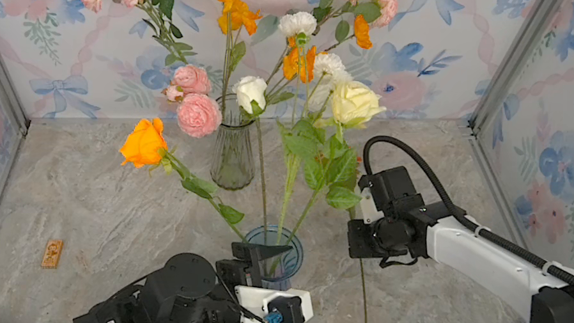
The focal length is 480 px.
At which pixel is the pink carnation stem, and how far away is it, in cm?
(199, 114), 77.6 cm
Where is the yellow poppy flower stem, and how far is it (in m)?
(234, 16), 0.863 m
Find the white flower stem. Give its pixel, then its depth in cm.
(319, 73), 76.9 cm
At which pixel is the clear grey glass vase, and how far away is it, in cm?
(232, 158), 102.7 cm
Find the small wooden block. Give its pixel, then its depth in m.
(53, 249), 0.988 m
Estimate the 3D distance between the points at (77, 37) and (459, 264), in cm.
88.9
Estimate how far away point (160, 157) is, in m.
0.647
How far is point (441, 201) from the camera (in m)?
0.647
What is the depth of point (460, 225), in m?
0.624
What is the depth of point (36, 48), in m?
1.098
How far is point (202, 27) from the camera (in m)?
1.059
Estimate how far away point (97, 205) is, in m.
1.069
